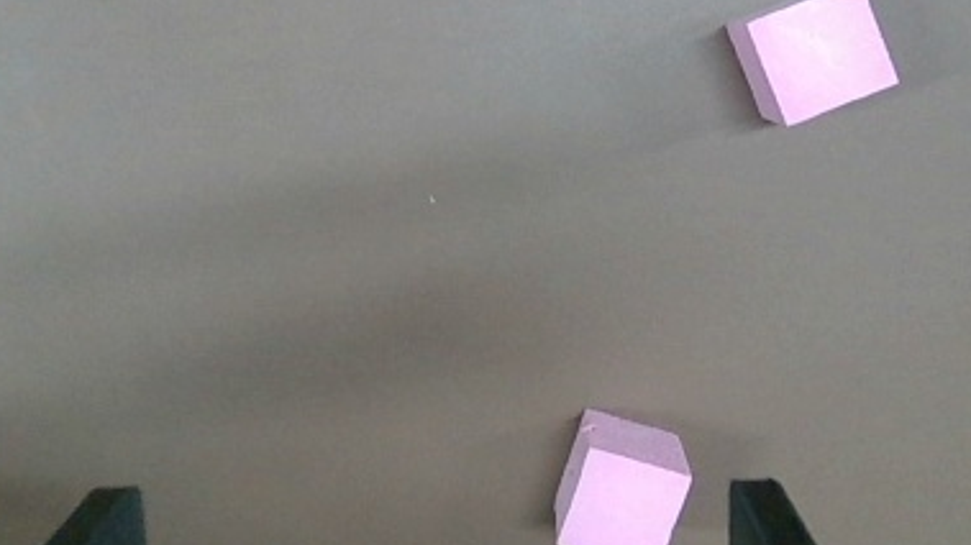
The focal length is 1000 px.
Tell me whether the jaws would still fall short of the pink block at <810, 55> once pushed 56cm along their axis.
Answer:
No
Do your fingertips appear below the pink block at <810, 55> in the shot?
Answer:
Yes
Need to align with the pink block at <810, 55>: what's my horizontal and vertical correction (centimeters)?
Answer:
17.3cm to the right, 6.0cm up
